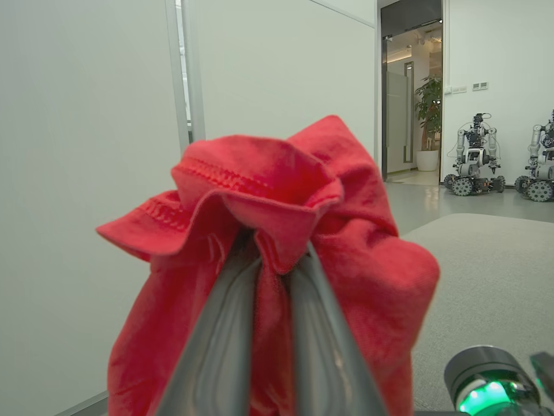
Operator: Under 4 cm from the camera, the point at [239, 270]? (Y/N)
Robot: N
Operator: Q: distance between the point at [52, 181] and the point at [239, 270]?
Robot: 70.6 cm
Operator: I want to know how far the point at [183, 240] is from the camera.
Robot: 8.1 cm
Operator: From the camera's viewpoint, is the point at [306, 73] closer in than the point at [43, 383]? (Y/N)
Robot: N
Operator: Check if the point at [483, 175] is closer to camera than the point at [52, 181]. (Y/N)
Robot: N
